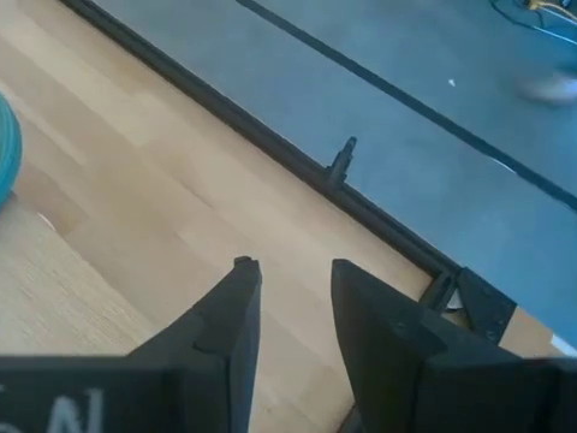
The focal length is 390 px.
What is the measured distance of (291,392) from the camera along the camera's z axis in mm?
348

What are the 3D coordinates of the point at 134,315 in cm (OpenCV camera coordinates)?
(-8.9, 5.7, 21.7)

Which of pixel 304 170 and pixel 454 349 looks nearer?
pixel 454 349

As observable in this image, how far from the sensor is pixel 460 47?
85.62 inches

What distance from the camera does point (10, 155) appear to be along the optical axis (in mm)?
219

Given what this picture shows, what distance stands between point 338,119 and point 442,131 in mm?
498

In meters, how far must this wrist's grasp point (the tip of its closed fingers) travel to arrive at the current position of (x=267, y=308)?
0.281

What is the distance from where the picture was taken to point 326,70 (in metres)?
1.886

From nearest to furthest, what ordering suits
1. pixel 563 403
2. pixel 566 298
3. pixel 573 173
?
pixel 563 403
pixel 566 298
pixel 573 173

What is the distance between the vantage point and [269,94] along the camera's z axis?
5.726 feet

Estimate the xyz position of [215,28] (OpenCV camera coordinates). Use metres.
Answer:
(-0.357, -0.919, 1.875)

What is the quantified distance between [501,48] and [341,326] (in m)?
2.620

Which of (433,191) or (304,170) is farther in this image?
(433,191)

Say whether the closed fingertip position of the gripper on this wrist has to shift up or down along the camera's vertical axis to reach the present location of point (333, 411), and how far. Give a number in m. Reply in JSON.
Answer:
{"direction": "down", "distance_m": 0.155}

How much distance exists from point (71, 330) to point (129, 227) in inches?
7.87

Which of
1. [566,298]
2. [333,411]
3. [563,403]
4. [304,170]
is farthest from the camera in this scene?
[566,298]

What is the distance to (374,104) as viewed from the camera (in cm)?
184.4

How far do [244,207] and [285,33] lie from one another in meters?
1.778

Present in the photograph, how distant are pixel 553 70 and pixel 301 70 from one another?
56.77 inches

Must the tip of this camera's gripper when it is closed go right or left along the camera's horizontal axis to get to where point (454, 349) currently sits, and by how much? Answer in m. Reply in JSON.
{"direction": "right", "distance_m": 0.023}

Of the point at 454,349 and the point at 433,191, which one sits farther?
the point at 433,191

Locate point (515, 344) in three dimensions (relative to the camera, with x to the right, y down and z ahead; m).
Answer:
(0.217, 0.123, 0.389)

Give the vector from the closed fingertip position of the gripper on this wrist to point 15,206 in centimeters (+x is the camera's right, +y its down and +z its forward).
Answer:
(-17.1, -2.5, 11.8)

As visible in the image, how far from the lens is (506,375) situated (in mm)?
43

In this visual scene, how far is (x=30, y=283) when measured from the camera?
0.208m

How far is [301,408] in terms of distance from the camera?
0.344 metres

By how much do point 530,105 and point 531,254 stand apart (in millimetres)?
872
